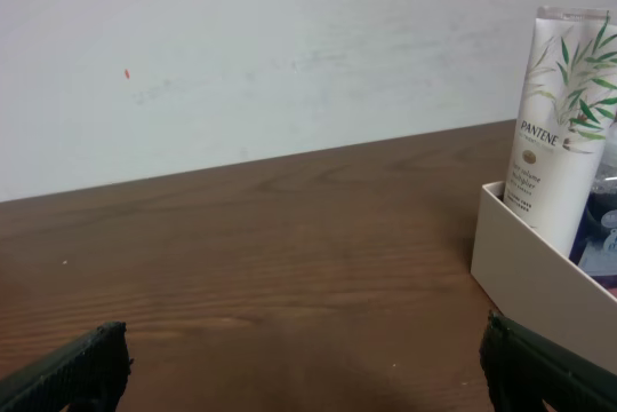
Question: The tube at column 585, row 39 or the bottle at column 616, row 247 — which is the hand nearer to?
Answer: Closer one's the tube.

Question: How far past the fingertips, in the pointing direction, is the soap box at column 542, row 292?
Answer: 116 mm or so.

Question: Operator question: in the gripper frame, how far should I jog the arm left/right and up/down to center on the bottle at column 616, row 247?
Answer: Aligning the claw with the bottle at column 616, row 247 in the end effector's frame takes 238 mm right and 76 mm down.

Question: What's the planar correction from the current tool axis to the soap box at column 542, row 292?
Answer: To center the soap box at column 542, row 292 on the tool axis, the gripper moves 156 mm right and 79 mm down.

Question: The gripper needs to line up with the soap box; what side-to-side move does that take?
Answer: 156 mm right to line up with the soap box.

